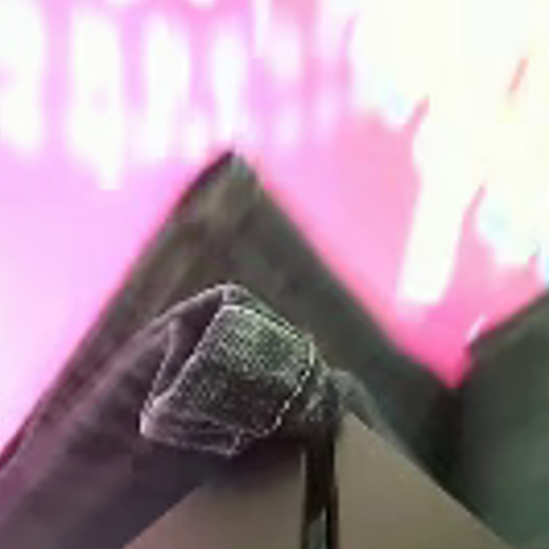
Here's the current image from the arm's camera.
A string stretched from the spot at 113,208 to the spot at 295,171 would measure ten centimetres.
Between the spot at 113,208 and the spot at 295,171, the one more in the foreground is the spot at 113,208.
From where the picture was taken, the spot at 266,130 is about forty-four centimetres away.
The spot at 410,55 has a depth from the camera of fifty centimetres.
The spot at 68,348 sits thirty-six centimetres from the camera.
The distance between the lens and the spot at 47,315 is thirty-six centimetres.
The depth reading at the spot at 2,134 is thirty-six centimetres.
